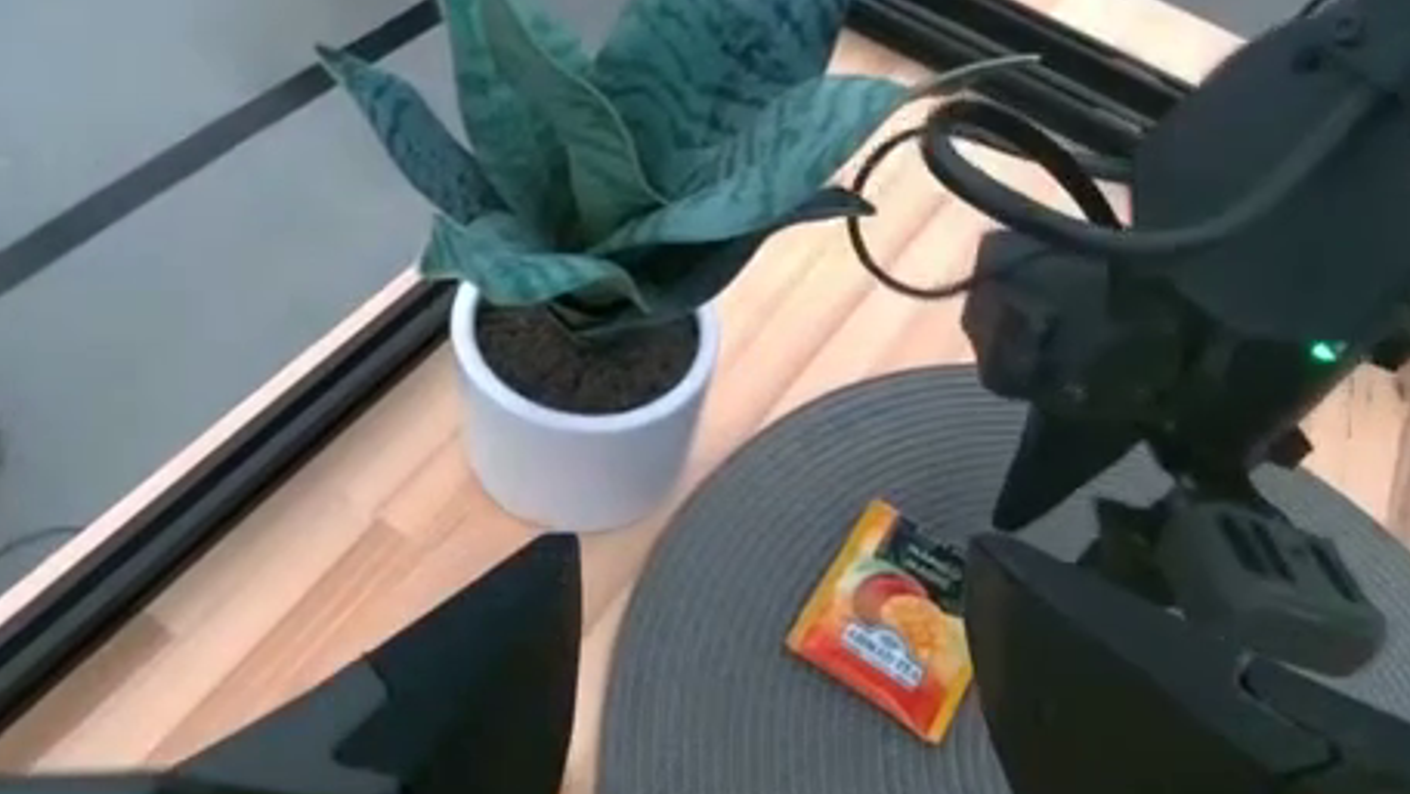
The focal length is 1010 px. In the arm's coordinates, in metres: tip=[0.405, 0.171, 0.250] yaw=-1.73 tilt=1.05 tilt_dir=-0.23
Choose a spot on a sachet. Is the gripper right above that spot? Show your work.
Sachet: pixel (882, 616)
Going straight down, the gripper lands: below the image
Offset right in the image ~ 0.093 m
Offset up in the image ~ 0.126 m
Image right, in the arm's axes = (cos(yaw), sin(yaw)) = (cos(-1.73), sin(-1.73)) = (-0.159, -0.987)
Image up, in the arm's axes = (-sin(yaw), cos(yaw)) = (0.987, -0.159)
Move = offset right * image right + offset up * image up = 0.093 * (-0.159, -0.987) + 0.126 * (0.987, -0.159) = (0.110, -0.112) m
Target = tip + move = (0.405, 0.171) + (0.110, -0.112) = (0.515, 0.059) m
Distance to move = sqrt(0.110**2 + (-0.112)**2) = 0.157 m
Lined up (within 0.02 m)? 0.157 >= 0.02, so no
